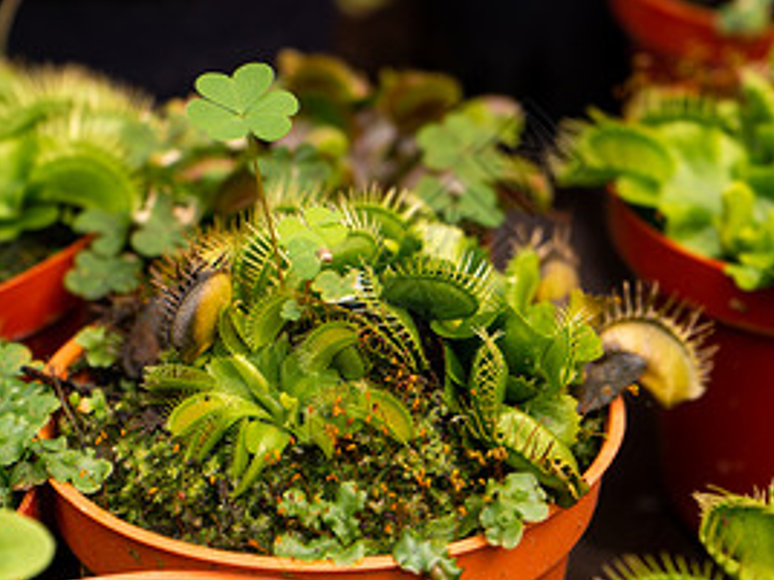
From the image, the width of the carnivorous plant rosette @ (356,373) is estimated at 0.093 m.
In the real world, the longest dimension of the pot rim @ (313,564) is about 0.082 m.
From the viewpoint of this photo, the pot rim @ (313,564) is 0.317 m away.
